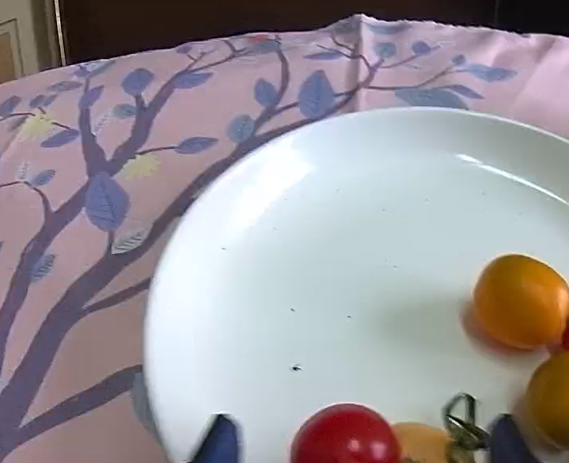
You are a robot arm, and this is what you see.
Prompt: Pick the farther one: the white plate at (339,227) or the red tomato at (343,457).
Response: The white plate.

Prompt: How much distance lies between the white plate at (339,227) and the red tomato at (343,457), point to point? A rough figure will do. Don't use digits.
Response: Five inches.

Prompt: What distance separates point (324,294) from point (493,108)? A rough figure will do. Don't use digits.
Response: Eight inches.

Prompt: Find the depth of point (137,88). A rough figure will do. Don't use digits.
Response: Fourteen inches.

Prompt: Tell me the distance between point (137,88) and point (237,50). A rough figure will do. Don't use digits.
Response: Four inches.

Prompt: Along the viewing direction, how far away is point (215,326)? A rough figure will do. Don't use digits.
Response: Seven inches.

